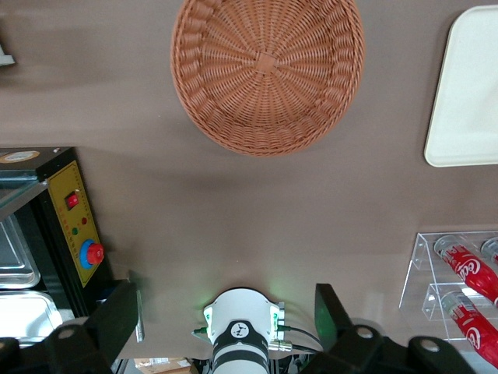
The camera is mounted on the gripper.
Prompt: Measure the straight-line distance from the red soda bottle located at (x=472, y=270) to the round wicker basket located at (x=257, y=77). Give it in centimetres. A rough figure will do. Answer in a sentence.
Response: Going straight from the red soda bottle located at (x=472, y=270) to the round wicker basket located at (x=257, y=77) covers 53 centimeters.

